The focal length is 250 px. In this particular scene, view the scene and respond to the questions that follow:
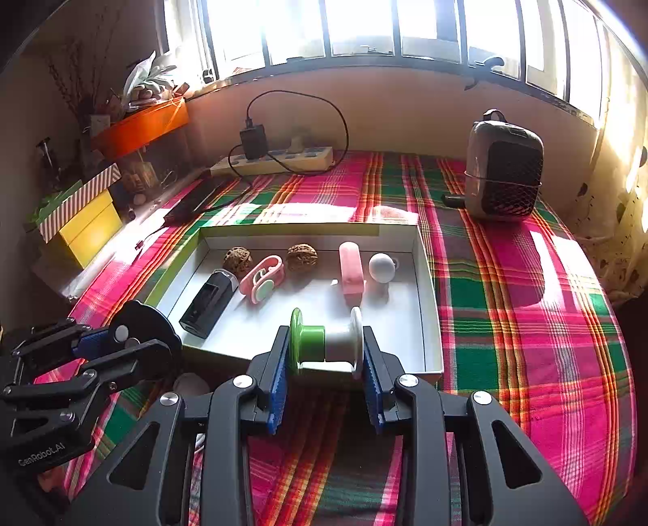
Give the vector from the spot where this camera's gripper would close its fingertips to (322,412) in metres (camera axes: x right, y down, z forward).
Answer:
(-0.001, 0.057, 0.019)

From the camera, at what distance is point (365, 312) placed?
201mm

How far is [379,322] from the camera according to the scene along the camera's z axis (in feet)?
0.633

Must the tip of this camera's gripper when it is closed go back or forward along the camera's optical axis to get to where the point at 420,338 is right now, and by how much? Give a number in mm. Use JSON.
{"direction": "forward", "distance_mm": 48}

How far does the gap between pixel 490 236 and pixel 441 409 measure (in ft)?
0.902

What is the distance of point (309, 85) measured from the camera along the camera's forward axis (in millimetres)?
417

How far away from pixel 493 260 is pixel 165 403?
0.296 metres

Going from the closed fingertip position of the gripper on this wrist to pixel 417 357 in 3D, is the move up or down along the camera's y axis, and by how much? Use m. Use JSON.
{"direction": "down", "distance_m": 0.026}

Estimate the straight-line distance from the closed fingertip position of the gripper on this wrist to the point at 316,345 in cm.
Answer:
3.1

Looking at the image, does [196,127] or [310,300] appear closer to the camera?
[310,300]

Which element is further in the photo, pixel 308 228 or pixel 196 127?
pixel 196 127

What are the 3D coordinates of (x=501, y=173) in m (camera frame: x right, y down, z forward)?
(0.214, -0.117, 0.223)

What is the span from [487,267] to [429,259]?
66 millimetres

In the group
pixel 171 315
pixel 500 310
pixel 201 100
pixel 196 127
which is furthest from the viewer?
pixel 196 127

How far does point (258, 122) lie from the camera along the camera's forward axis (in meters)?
0.495

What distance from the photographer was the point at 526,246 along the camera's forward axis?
0.781ft

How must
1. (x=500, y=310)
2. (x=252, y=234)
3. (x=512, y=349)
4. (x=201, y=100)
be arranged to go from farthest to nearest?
(x=201, y=100) → (x=252, y=234) → (x=500, y=310) → (x=512, y=349)

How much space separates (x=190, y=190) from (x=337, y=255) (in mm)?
393

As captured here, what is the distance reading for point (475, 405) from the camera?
60 millimetres

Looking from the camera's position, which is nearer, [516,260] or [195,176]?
[516,260]

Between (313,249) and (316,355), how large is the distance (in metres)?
0.148

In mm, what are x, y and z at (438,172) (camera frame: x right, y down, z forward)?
(216, -184, 399)

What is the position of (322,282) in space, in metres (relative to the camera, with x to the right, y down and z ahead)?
(0.000, 0.010, 0.231)

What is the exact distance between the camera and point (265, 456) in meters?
0.127

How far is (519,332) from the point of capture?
0.163 m

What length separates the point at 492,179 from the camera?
232 mm

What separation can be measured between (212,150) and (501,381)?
72.9 cm
